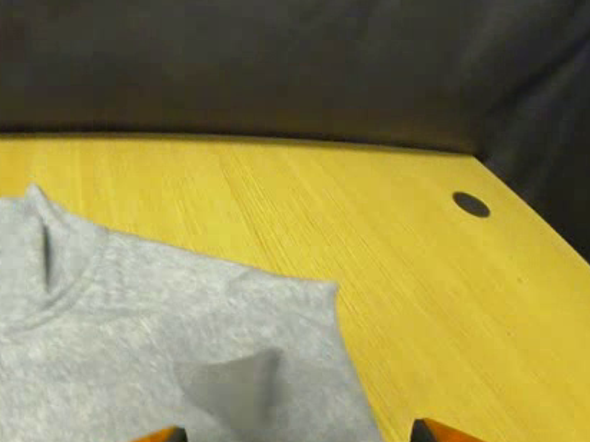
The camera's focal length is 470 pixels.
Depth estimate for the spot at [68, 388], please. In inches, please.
8.4
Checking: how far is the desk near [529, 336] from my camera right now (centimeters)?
35.5
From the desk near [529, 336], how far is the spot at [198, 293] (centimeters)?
28.4
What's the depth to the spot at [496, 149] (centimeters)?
65.7
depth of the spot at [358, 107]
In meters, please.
0.507
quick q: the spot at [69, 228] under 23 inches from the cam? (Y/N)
Y.
